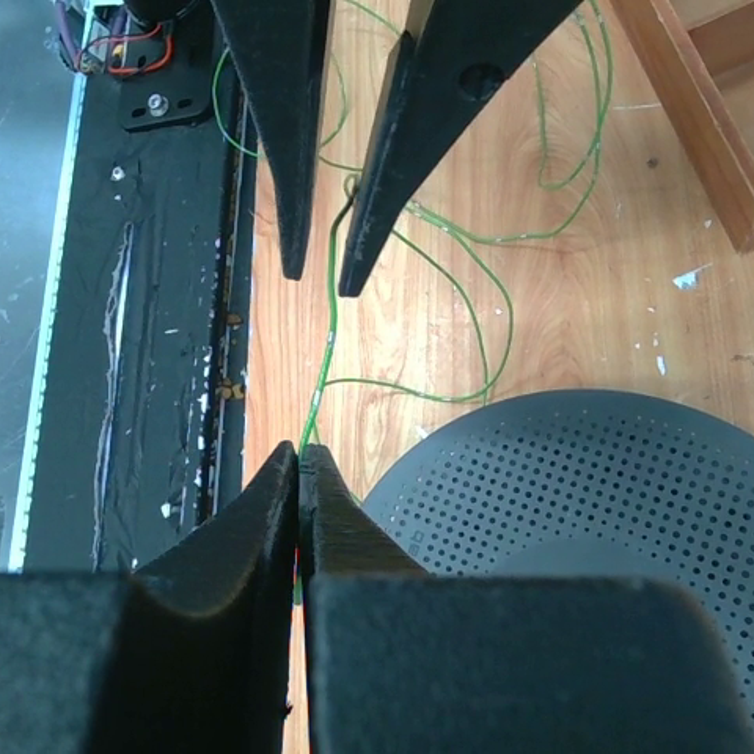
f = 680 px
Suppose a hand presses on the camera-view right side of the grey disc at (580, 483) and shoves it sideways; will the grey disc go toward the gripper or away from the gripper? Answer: toward the gripper
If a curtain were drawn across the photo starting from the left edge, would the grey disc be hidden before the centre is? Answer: no
